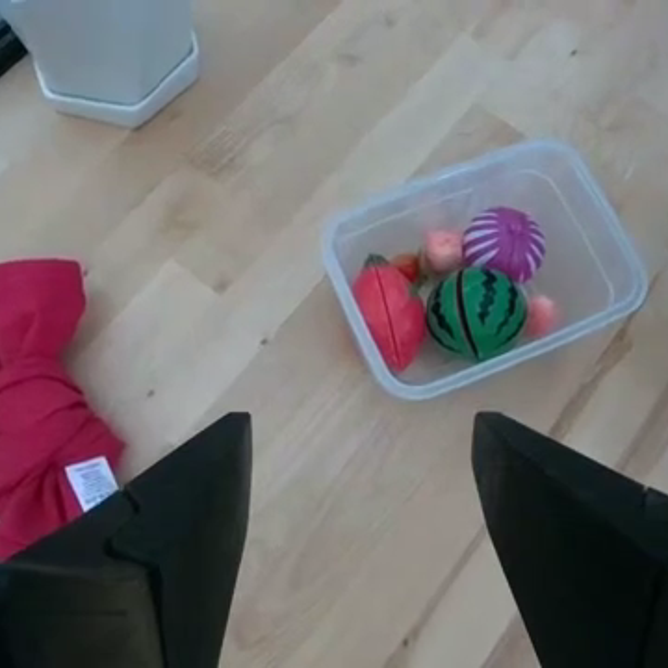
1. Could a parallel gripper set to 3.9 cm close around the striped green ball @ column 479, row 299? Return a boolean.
False
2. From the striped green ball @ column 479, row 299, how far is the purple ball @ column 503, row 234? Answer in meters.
0.060 m.
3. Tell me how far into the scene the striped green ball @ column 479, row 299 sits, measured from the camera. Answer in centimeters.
36.5 cm.
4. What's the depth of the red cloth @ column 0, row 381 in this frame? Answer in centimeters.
34.9 cm.
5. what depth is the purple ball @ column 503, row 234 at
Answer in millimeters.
396 mm.
